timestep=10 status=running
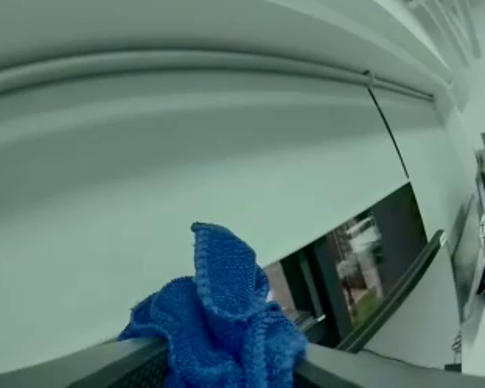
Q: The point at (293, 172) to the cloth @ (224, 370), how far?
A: 65.2 cm
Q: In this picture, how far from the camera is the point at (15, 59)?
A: 34.2 cm
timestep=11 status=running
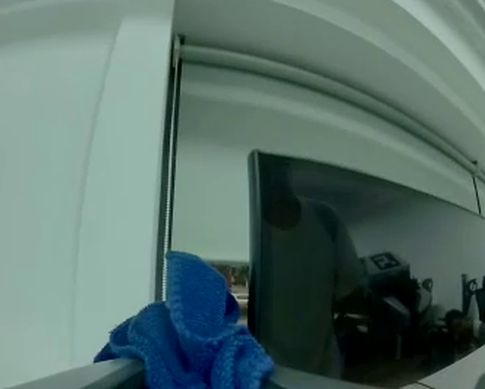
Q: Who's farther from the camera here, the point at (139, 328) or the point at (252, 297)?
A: the point at (252, 297)
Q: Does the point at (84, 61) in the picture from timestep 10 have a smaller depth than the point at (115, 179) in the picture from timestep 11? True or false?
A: false
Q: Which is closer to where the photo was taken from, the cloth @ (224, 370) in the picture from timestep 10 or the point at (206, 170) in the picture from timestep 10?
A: the cloth @ (224, 370) in the picture from timestep 10
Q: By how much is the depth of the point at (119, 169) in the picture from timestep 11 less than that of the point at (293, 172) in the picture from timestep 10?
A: 39.5 cm
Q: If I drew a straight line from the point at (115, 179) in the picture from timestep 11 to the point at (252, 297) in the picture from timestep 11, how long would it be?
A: 28.4 cm
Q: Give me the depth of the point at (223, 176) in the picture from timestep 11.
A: 54.5 cm
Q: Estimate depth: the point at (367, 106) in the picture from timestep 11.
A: 83.7 cm
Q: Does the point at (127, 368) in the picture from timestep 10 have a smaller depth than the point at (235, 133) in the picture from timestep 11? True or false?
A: true
